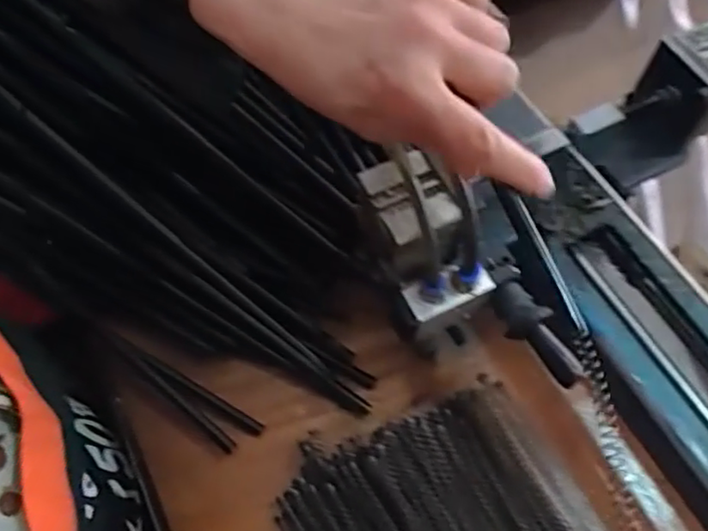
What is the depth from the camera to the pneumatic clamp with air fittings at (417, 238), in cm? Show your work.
Edge pixels: (389, 147), (458, 344)
Physical span parallel to the image plane ≈ 12.5 cm
Span in pixels = √((458 − 389)² + (344 − 147)²) = 209 px
Focal length ≈ 610 px
Depth = focal length × physical span / span in pixels = 610 × 12.5 / 209 = 36.5 cm
